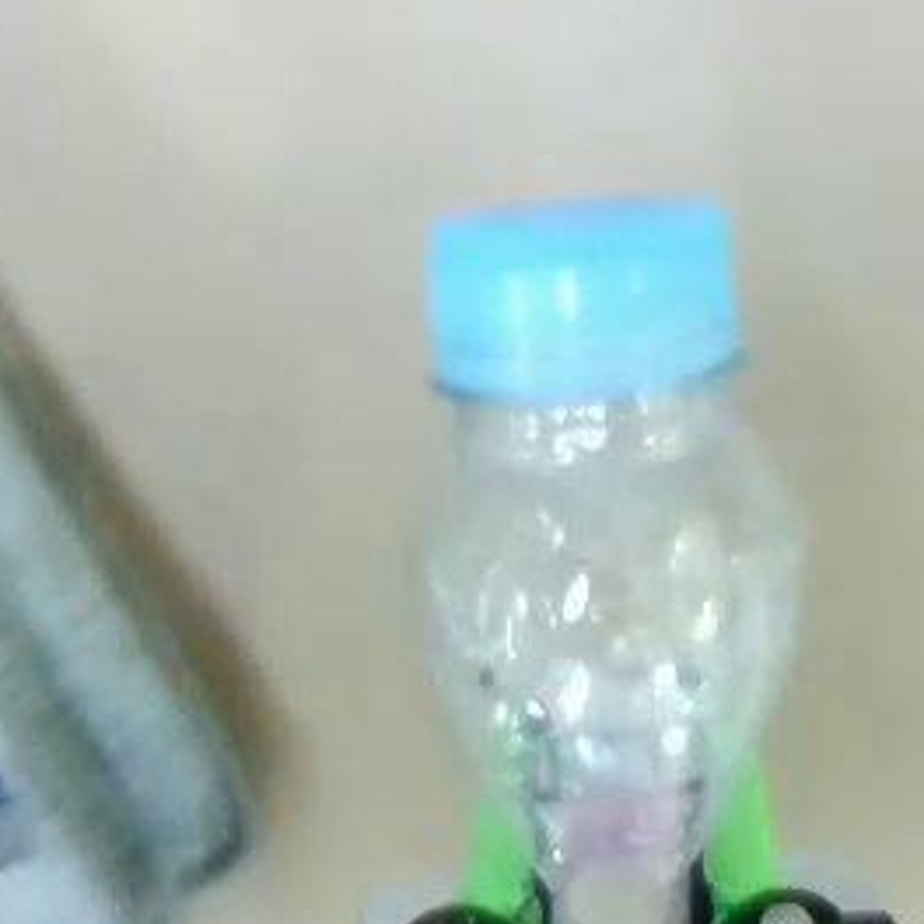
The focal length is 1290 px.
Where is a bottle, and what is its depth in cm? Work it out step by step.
Position in the image: (610, 558)
Opposite edges: (453, 719), (764, 719)
Span in the image = 764 - 453 = 311 px
Physical span ~ 3.0 cm
Depth = focal length * physical span / span in the image = 1290 * 3.0 / 311 = 12.4 cm
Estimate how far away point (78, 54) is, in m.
0.26
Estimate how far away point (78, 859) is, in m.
0.22
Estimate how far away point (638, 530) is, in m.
0.12
